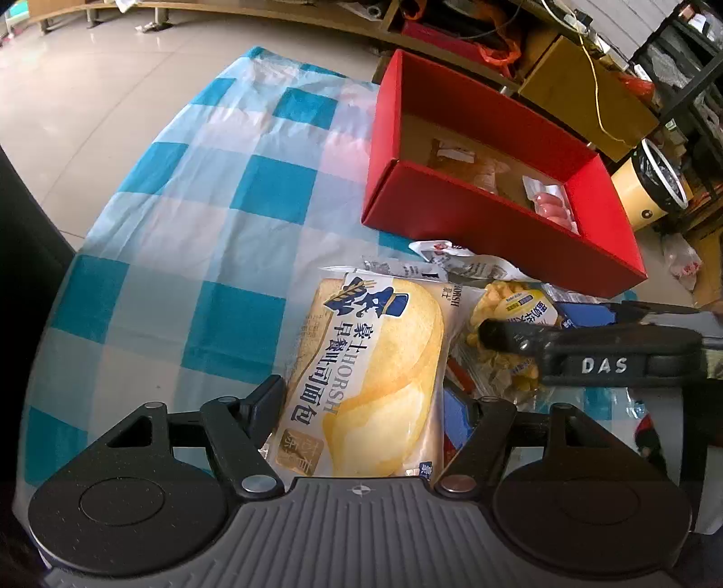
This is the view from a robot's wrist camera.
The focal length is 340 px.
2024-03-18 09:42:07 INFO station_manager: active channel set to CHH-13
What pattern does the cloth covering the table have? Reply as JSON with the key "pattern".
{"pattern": "checkered"}

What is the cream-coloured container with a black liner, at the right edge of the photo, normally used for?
It is normally used for holding rubbish.

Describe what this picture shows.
A black robotic gripper is positioned over a packaged bread on a cloth-covered table, with other food packets and an open red box nearby.

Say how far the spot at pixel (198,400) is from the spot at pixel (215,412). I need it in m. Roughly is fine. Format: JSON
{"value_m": 0.10}

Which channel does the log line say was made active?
The active channel was set to CHH-13.

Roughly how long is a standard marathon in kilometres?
A standard marathon is about 42 kilometres long.

